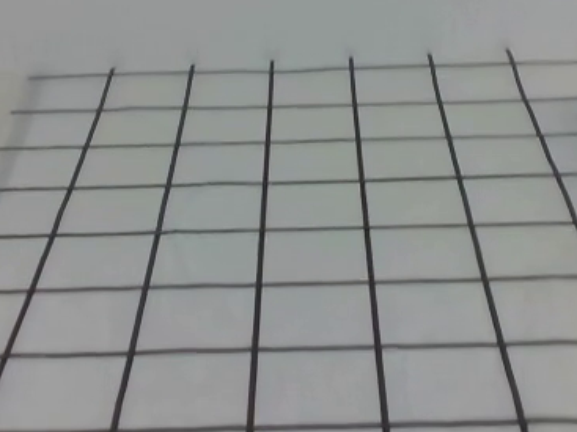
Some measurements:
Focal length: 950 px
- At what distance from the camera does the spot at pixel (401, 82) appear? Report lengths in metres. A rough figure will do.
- approximately 0.60 metres
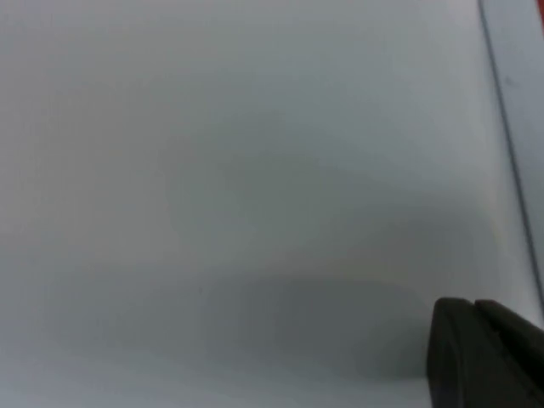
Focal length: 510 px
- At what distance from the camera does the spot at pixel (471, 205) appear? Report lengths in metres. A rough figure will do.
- approximately 0.17 metres
